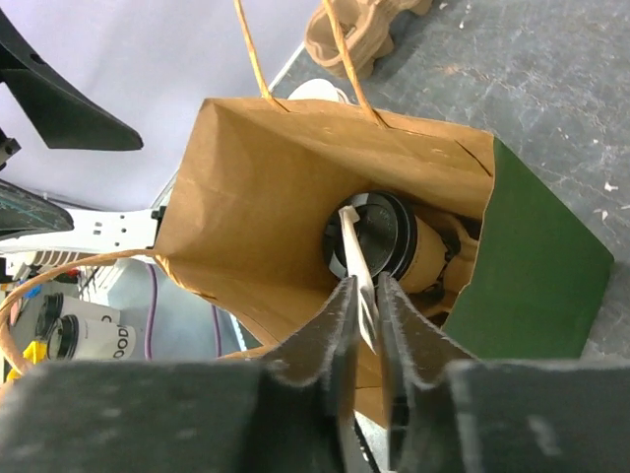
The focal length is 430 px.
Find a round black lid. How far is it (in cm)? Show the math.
Position in the image: (51, 304)
Endpoints: (40, 340), (56, 293)
Apparent size = sqrt((56 - 40)**2 + (340 - 293)**2) = 50 px
Real size ~ 8.4 cm
Depth = focal length * real size / apparent size = 430 * 8.4 / 50 = 72.2 cm
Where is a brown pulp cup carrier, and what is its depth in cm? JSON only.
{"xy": [367, 49], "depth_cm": 52.0}
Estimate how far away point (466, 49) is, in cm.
49.2
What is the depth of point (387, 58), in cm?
56.5
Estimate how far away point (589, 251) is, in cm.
28.6
